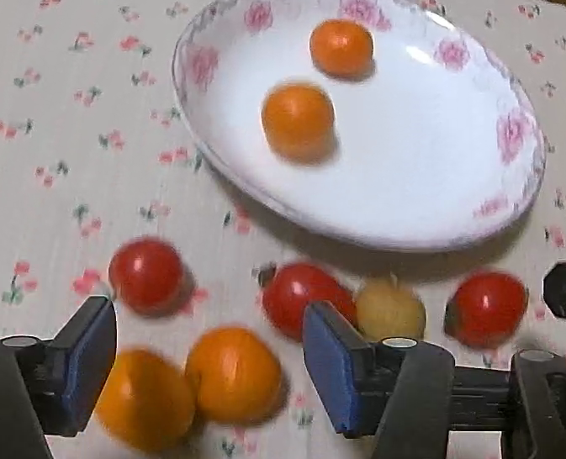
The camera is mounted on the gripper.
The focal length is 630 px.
What distance is pixel <46, 381> from the camera at? About 10.3 cm
Does pixel <341, 342> sit beyond the 6 cm mark from the camera? Yes or no? Yes
I need to know: is pixel <543, 96> nearer the camera than pixel <284, 273> is? Yes or no? No
If I'm looking through this camera, how far away is pixel <439, 157>? About 31.9 cm
What depth does the camera see pixel <313, 34> at? About 33.2 cm
How far from pixel <284, 273> is pixel <439, 157>? About 12.5 cm
In three-dimensional space, how far apart are pixel <497, 108> and pixel <543, 96>? About 8.0 cm
What's the depth of pixel <497, 108> in this frame? About 32.6 cm
